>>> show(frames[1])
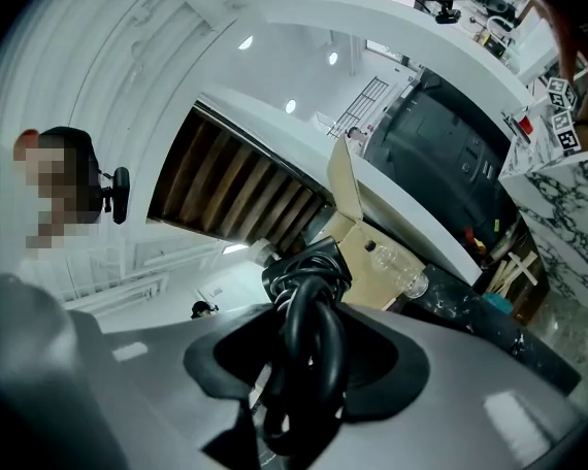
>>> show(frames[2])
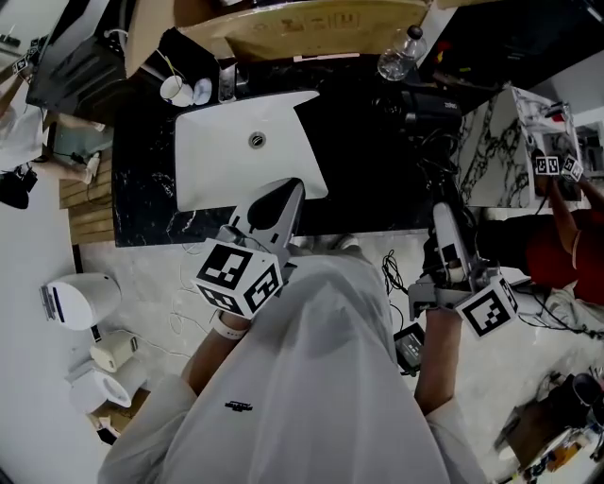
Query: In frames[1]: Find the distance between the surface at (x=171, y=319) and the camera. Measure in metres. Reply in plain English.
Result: The camera is 1.88 metres from the surface at (x=171, y=319).
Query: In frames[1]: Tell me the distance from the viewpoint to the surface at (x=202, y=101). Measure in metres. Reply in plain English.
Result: Depth: 1.17 metres.
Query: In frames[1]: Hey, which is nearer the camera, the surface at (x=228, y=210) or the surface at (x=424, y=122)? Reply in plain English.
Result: The surface at (x=424, y=122), by the look of it.
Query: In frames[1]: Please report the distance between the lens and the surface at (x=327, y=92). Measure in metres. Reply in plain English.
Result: Roughly 4.27 metres from the viewpoint.
